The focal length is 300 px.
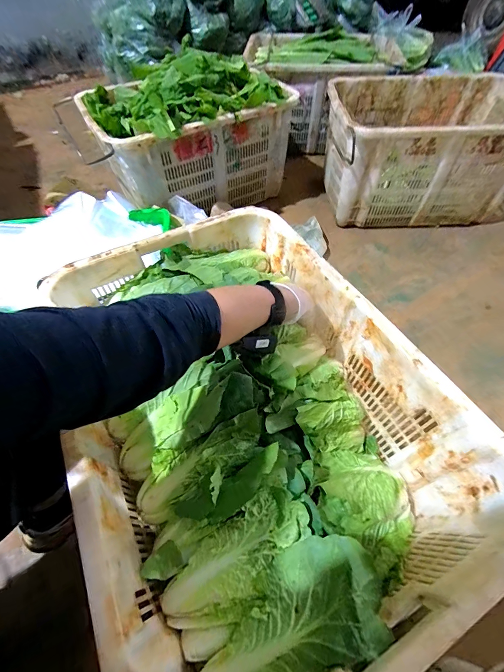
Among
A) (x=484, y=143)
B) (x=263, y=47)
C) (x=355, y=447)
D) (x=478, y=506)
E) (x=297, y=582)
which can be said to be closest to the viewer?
(x=297, y=582)

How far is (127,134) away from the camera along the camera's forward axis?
0.933 m

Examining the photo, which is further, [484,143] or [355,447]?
[484,143]

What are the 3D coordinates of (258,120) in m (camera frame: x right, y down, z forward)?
(0.021, -0.727, 1.010)

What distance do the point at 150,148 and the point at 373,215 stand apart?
0.806 m

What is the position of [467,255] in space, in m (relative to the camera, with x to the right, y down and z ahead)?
(0.781, -0.293, 1.084)

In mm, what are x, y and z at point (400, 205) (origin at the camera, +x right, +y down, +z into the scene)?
(542, -477, 1096)

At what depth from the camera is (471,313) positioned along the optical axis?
3.013 ft

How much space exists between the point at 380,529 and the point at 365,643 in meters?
0.184

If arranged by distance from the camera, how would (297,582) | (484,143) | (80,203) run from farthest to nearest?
(484,143) → (80,203) → (297,582)

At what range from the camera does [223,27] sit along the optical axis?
1.923 metres

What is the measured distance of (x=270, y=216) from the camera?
2.082ft

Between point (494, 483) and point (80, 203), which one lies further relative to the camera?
point (80, 203)

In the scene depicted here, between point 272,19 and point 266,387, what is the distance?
8.381 feet

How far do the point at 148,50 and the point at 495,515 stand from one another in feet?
8.483

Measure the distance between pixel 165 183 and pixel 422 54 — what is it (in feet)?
6.792

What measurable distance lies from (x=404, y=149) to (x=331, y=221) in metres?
0.342

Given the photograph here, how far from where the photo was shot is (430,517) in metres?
0.487

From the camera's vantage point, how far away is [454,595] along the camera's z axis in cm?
28.7

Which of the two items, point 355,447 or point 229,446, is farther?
point 355,447

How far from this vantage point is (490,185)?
1038mm

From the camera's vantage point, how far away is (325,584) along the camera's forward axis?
0.334m

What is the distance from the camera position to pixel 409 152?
3.115ft
